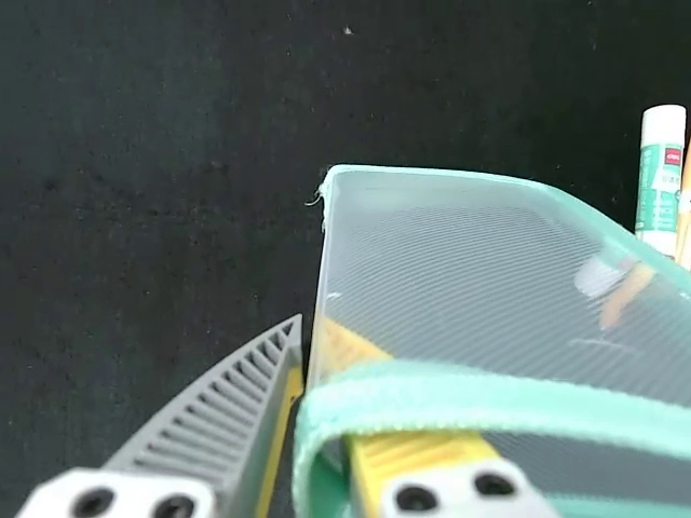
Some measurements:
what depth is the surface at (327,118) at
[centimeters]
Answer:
Somewhere near 26.3 cm.
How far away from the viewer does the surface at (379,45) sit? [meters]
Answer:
It's 0.264 m away.
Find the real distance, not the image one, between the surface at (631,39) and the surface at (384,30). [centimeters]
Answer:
13.3 cm or so.
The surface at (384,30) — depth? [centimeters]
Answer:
Roughly 26.4 cm from the viewpoint.
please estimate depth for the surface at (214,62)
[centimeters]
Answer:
Close to 26.4 cm.
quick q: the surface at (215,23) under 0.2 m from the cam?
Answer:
no
